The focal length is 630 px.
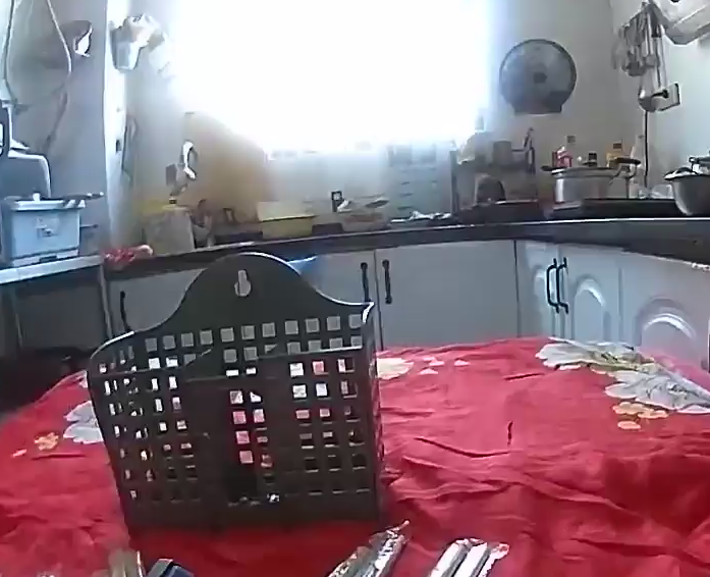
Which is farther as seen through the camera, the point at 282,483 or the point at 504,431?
the point at 504,431

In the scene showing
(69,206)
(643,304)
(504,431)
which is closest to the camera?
(504,431)

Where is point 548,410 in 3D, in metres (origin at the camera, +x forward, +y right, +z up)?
(0.502, 0.163, -0.101)

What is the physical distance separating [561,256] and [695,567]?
116.5 cm

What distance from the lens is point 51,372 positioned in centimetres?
156.9

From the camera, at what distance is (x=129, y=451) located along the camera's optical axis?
0.365 meters

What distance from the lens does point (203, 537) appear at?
35.1 centimetres

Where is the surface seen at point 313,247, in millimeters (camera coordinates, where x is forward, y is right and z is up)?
(1823, -122, 121)

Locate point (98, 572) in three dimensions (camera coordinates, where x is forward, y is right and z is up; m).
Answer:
(0.314, -0.155, -0.154)

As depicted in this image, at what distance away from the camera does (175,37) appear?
235.5 cm

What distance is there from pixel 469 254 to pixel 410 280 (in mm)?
188

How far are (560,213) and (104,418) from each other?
123.5 centimetres

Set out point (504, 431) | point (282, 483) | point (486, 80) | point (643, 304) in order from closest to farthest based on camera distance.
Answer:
point (282, 483) < point (504, 431) < point (643, 304) < point (486, 80)

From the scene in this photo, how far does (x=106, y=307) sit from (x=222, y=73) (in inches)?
44.48

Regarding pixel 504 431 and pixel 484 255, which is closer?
pixel 504 431

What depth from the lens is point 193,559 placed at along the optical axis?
32.1 cm

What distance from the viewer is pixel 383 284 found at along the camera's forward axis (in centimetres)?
182.0

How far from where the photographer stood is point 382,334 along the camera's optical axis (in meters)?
1.836

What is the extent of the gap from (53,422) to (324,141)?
1.927 meters

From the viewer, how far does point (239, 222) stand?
2342 millimetres

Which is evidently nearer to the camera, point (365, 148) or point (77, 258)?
point (77, 258)

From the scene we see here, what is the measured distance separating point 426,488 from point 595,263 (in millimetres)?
870

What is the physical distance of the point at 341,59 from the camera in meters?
2.412
